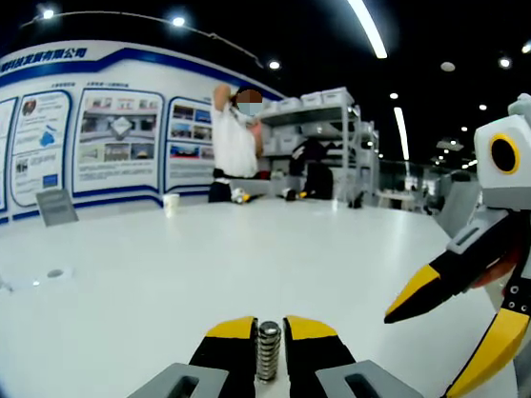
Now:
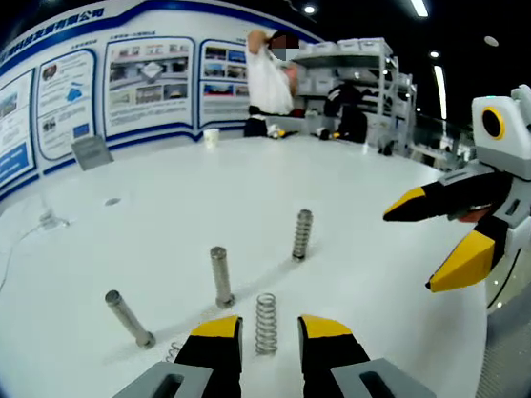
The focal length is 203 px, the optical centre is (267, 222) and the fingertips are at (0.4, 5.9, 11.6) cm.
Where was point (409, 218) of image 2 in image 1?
[419, 310]
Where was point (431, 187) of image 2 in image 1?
[442, 260]
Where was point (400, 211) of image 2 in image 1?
[408, 304]
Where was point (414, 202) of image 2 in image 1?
[425, 288]
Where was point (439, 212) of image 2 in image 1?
[454, 292]
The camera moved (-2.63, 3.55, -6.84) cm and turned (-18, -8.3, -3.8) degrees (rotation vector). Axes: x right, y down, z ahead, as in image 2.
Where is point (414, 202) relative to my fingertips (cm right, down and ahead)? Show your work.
Match in image 1: (425, 288)
Lens distortion: significant, but it mostly cancels in the depth
Without the rotation = (425, 288) rotated by (18, 8.3, 3.8) degrees = (463, 238)
Disparity in x = 463 - 414 = 49 px
Pixels from centre = 463 - 267 = 196 px
Depth = (focal length * move right - pixels from centre * move ahead) / disparity = (203 * (-2.63) - 196 * (-6.84)) / 49 = (-533.89 - (-1340.64)) / 49 = 806.75 / 49 = 16.5 cm
Right of the camera: about 14.9 cm
Down from the camera: about -2.0 cm
From the fingertips = (right, down, depth) - fingertips = (14.9, -2.0, 16.5) - (0.4, 5.9, 11.6) = (14.5, -7.9, 4.9) cm
Would closing now pinch that exact spot? no
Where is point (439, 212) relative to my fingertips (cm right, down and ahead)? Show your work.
Match in image 1: (454, 292)
Lens distortion: too large to triangulate
Estimated depth: about 14.7 cm
Right of the camera: about 17.1 cm
Down from the camera: about -0.9 cm
From the fingertips = (right, down, depth) - fingertips = (17.1, -0.9, 14.7) - (0.4, 5.9, 11.6) = (16.7, -6.8, 3.1) cm
Would closing now pinch that exact spot? no
